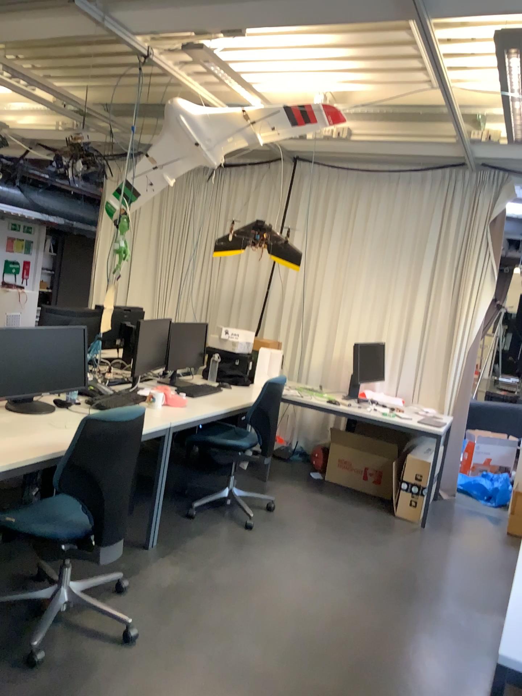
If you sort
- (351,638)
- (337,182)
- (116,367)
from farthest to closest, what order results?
(337,182) > (116,367) > (351,638)

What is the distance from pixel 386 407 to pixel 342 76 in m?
2.53

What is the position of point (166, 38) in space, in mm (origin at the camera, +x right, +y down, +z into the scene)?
(-551, -1763, 3316)

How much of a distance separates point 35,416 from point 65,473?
2.51ft

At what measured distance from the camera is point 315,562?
3.42 m

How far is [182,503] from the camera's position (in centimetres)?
394

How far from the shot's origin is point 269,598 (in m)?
2.94

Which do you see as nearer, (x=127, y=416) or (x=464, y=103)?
(x=127, y=416)

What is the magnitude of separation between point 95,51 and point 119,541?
2625 millimetres

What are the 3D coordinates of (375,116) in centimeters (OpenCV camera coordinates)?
(88, -179, 452)

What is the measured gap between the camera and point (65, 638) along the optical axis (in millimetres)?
2357

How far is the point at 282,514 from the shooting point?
411cm

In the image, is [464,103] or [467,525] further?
[467,525]

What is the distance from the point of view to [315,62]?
4277mm

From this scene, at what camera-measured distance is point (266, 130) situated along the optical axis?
3.99 meters

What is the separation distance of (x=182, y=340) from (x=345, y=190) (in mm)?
1858

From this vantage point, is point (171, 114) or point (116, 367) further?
point (116, 367)

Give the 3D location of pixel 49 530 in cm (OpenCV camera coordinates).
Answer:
(-87, 75, 236)

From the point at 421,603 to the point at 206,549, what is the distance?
4.02ft

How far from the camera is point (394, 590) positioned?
323 cm

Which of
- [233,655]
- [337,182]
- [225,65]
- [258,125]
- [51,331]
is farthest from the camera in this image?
[337,182]

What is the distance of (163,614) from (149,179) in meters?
3.01

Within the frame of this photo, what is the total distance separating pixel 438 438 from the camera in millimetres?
4445
